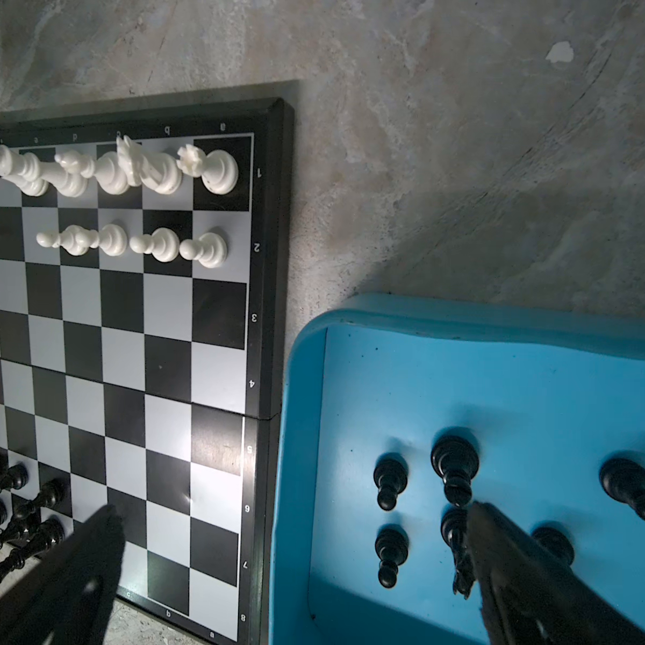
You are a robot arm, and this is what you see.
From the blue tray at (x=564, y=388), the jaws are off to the left as seen in the photo.
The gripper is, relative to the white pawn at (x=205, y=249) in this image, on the right.
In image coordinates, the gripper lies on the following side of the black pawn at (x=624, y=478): left.
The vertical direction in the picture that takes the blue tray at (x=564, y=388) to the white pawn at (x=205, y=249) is up.
